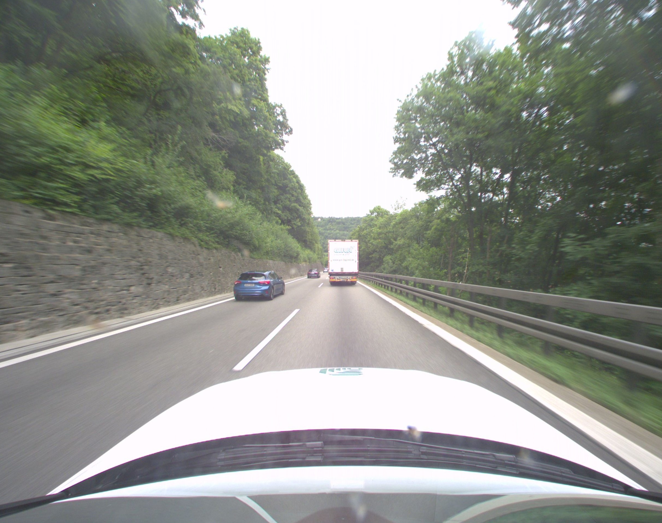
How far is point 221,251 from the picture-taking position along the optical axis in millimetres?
16759

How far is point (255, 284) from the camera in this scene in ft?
37.6

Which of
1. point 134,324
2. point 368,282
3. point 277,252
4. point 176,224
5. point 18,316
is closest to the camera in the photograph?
point 18,316

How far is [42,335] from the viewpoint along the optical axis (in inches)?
236

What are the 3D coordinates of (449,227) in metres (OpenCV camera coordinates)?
(8.83, -2.43, 19.55)

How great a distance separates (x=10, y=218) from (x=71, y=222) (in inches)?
55.6

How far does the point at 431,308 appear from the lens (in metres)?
10.1

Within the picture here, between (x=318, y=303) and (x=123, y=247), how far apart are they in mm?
7261

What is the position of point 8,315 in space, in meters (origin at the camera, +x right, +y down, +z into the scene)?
(-6.53, 1.10, 5.55)

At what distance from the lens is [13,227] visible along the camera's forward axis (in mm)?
6152

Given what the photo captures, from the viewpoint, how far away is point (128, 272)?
29.6ft

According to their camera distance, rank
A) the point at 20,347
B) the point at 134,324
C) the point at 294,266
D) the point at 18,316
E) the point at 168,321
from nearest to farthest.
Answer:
the point at 20,347 < the point at 18,316 < the point at 134,324 < the point at 168,321 < the point at 294,266

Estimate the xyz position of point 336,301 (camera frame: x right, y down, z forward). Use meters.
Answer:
(0.29, 1.86, 12.48)

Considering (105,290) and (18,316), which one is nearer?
(18,316)

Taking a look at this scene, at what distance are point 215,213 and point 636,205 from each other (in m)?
24.1

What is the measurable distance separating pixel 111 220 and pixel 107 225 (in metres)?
0.34

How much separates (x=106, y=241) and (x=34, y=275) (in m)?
2.43

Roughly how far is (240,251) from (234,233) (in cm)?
232

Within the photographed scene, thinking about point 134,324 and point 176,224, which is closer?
point 134,324

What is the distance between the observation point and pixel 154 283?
9984 mm

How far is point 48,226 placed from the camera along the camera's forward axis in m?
6.87

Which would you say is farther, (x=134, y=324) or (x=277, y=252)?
(x=277, y=252)

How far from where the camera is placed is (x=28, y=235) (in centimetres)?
633
